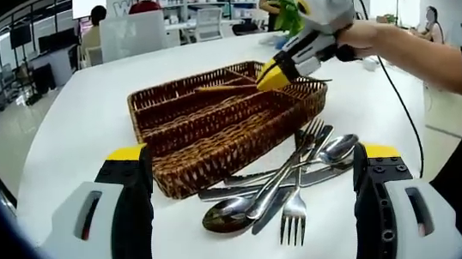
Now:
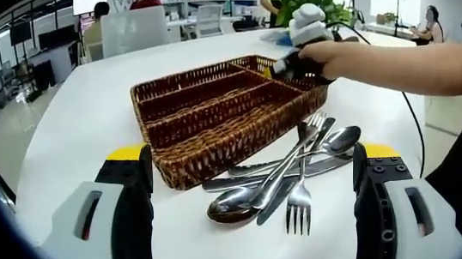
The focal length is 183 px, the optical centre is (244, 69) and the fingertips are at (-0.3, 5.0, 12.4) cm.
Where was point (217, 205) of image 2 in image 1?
[212, 215]
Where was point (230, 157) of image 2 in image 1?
[226, 167]
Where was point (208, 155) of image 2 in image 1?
[203, 166]
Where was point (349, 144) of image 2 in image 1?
[347, 153]
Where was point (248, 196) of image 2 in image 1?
[244, 206]
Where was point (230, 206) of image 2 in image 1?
[225, 216]
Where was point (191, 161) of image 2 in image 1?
[186, 172]
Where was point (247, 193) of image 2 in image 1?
[243, 203]
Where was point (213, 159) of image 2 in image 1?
[208, 169]
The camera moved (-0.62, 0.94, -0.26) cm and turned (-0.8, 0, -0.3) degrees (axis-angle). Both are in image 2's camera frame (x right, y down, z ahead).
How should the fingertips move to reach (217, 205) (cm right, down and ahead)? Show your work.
Match in image 1: (212, 215)
Lens distortion: too large to triangulate
Estimated depth ≈ 13.8 cm
Right of the camera ≈ -2.6 cm
Down from the camera ≈ 13.0 cm
From the fingertips = (right, down, depth) - fingertips = (-2.6, 13.0, 13.8) - (-0.3, 5.0, 12.4) = (-2.3, 8.0, 1.4) cm
Between the fingers? no
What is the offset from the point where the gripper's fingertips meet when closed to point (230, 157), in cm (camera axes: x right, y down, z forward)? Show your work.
Match in image 1: (226, 167)
Lens distortion: too large to triangulate
Estimated depth ≈ 20.9 cm
Right of the camera ≈ -1.8 cm
Down from the camera ≈ 10.9 cm
From the fingertips = (right, down, depth) - fingertips = (-1.8, 10.9, 20.9) - (-0.3, 5.0, 12.4) = (-1.5, 5.9, 8.5) cm
Between the fingers? no
